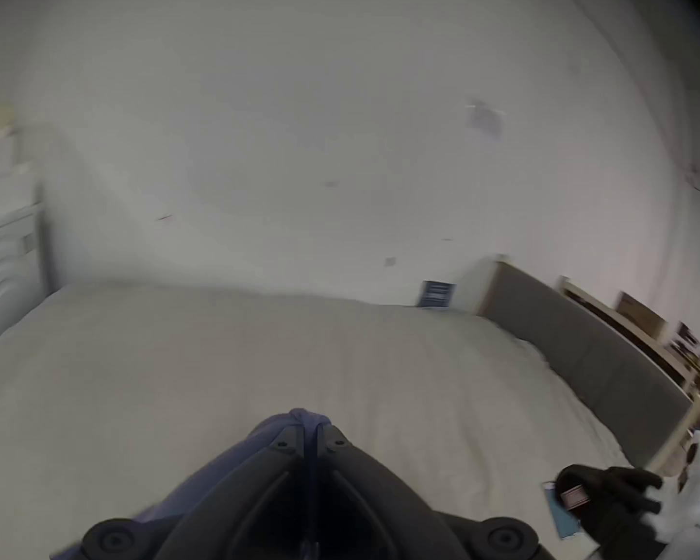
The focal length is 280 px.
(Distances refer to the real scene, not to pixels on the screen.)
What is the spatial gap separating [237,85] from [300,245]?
0.693 metres

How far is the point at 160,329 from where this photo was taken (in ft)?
2.133

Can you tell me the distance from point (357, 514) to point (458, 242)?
4.537 ft

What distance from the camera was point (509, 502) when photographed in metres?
0.388

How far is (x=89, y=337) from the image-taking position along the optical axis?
509 mm

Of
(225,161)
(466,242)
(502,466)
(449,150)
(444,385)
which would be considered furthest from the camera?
(466,242)

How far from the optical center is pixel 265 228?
1.045 m

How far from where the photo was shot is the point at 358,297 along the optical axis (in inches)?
49.81

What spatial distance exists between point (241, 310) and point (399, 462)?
0.684 meters

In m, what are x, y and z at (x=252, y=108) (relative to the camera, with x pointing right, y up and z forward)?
(-0.335, 0.657, 0.874)

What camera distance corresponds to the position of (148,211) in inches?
34.60

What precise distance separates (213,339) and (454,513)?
713 millimetres

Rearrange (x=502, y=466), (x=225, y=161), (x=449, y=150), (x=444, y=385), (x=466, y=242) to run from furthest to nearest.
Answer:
(x=466, y=242) > (x=449, y=150) > (x=225, y=161) > (x=444, y=385) > (x=502, y=466)

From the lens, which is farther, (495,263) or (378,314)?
(495,263)

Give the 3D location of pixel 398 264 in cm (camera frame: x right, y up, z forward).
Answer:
(22.5, 7.1, 126.5)

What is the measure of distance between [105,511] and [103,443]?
14.0 centimetres

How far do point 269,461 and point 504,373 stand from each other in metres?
0.992

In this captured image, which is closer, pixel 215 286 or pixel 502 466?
pixel 502 466

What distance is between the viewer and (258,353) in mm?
677

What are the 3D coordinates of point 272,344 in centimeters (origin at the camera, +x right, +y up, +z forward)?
(-21.5, -17.9, 73.4)

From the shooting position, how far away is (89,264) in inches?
33.14

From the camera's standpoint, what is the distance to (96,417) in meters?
0.328

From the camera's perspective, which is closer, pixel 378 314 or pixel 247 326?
pixel 247 326
